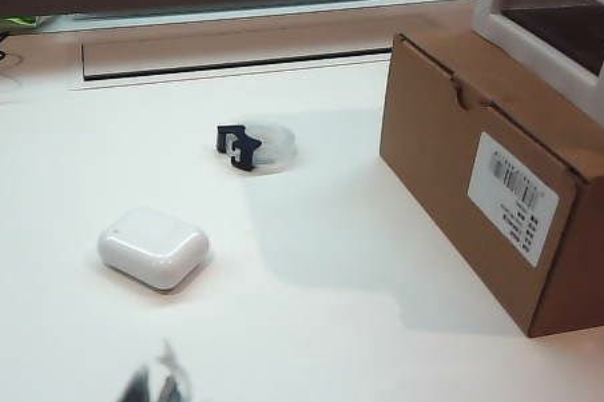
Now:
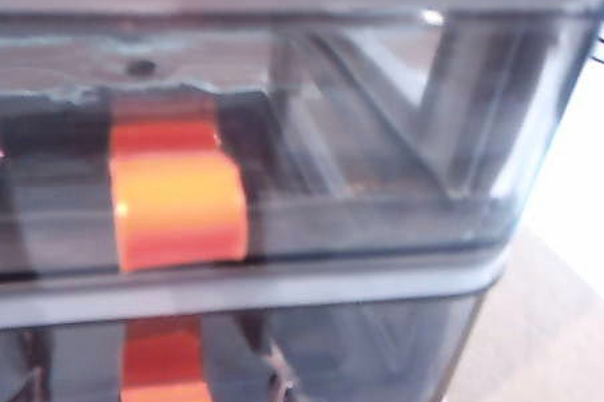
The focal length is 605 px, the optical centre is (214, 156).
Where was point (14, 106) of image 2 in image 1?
out of view
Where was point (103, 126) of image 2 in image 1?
out of view
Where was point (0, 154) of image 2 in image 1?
out of view
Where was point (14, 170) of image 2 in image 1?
out of view
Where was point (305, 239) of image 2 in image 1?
out of view
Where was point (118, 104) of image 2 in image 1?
out of view
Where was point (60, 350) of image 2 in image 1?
out of view
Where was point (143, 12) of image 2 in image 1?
out of view
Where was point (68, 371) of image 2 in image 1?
out of view
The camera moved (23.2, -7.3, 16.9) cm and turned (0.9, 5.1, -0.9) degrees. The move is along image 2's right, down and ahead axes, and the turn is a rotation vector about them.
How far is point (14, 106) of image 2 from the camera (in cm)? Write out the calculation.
Same point in image 1: out of view, so can't triangulate
Depth by eye ≈ 8.7 cm
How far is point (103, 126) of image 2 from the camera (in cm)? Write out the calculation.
Same point in image 1: out of view, so can't triangulate
Depth by eye ≈ 9.1 cm
